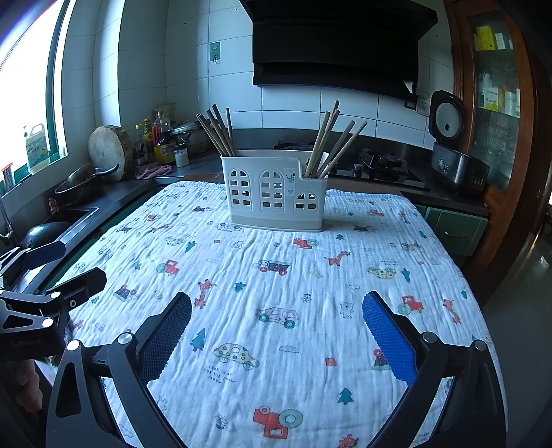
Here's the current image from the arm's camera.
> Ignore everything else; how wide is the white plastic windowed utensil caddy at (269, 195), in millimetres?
It measures about 185 mm.
